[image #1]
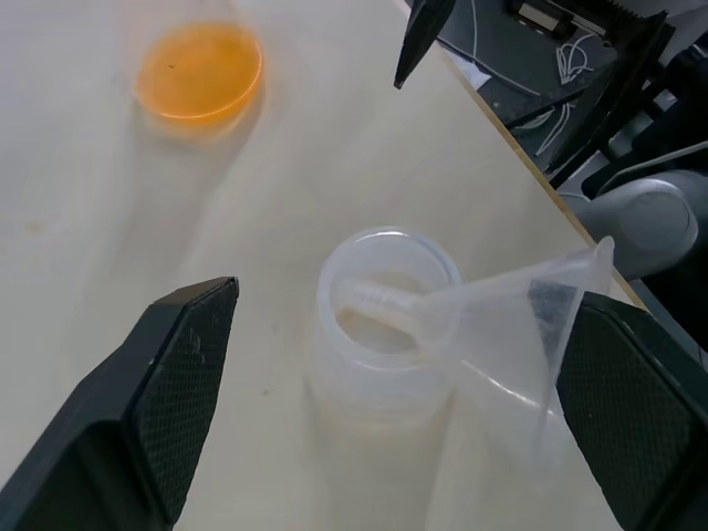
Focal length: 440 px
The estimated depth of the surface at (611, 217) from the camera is 47.9 cm.
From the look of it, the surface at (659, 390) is 6.4 cm from the camera.
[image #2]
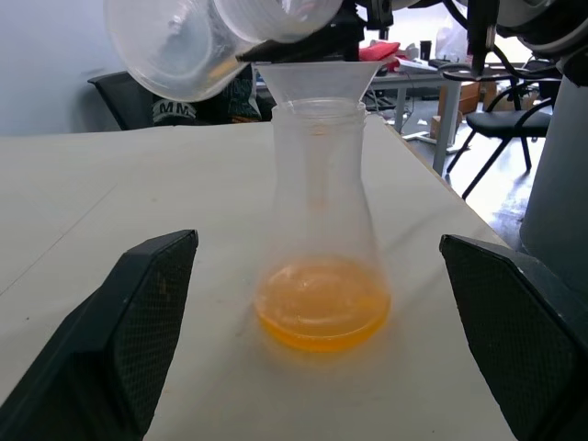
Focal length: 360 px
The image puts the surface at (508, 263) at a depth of 7.4 cm.
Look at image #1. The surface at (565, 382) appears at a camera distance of 9.0 cm.
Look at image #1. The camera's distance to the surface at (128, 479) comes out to 6.0 cm.
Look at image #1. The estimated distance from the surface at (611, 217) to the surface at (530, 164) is 22.8 cm.
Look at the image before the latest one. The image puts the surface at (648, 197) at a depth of 44.6 cm.
